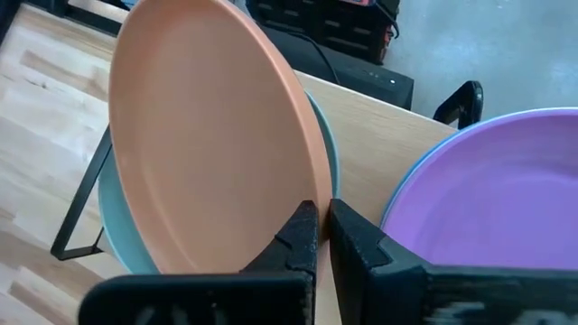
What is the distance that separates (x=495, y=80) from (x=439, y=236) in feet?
3.987

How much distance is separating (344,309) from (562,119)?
0.534 feet

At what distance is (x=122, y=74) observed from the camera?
162 millimetres

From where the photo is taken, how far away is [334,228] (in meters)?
0.087

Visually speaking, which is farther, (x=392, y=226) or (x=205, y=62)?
(x=392, y=226)

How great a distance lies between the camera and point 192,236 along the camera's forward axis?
16.8 centimetres

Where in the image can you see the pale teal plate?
[115, 225]

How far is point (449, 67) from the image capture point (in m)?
1.151

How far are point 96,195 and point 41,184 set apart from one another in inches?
12.47

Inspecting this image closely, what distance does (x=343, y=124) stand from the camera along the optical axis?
22.1 centimetres

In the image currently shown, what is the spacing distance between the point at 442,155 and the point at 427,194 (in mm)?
24

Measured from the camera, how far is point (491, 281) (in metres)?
0.035

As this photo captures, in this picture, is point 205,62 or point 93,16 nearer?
point 205,62

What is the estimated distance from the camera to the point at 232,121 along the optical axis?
5.14 inches

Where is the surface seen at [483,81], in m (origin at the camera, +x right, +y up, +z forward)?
(0.730, 0.316, 1.122)

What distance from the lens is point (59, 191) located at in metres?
0.429

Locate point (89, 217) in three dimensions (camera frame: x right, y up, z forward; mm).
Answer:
(-158, -41, 224)
